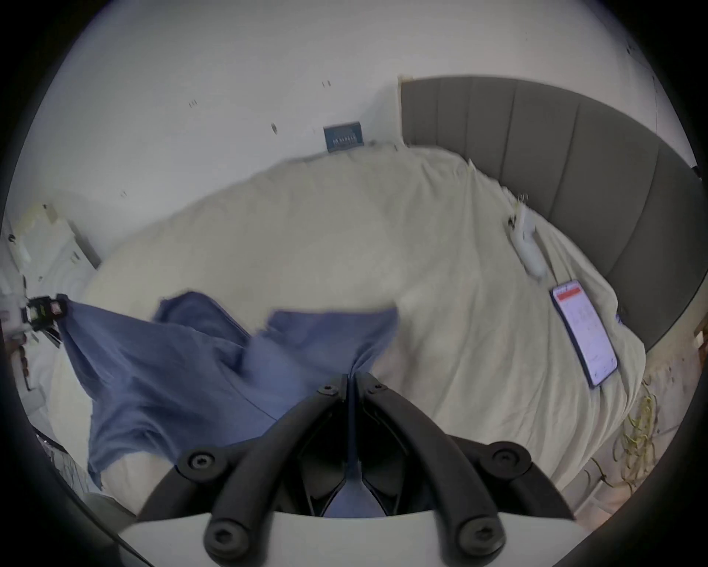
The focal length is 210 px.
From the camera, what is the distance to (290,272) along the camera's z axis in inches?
12.56

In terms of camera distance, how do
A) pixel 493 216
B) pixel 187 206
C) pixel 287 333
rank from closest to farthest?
pixel 287 333
pixel 493 216
pixel 187 206

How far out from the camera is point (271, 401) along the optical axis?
0.196 m

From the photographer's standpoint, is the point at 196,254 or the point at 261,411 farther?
the point at 196,254

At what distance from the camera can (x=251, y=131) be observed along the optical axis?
0.716 meters

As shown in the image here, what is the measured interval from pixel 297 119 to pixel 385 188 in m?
0.692

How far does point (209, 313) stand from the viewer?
281 mm

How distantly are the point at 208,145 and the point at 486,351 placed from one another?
1210 millimetres

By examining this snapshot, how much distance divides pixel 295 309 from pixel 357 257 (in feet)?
0.394

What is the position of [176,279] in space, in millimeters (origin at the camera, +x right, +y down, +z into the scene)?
(-396, -10, 358)

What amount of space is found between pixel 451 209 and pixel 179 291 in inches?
22.27

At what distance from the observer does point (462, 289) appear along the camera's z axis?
25.4 centimetres

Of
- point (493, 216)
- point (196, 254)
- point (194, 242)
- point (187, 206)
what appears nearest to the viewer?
point (493, 216)

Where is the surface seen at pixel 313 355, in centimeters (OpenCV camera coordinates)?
(-4.5, 7.9, 22.2)

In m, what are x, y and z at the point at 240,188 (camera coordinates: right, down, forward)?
(-0.443, -0.374, 0.686)

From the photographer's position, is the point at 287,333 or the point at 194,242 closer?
the point at 287,333

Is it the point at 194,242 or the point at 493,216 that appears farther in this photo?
the point at 194,242

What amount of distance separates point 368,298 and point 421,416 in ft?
0.690

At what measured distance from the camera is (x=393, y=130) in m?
0.864

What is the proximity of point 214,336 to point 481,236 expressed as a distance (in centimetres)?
44.6

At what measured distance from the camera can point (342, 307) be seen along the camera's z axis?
268 millimetres

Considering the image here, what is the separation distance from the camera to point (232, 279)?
0.329 metres

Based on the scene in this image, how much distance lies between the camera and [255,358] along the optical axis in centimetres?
22.3
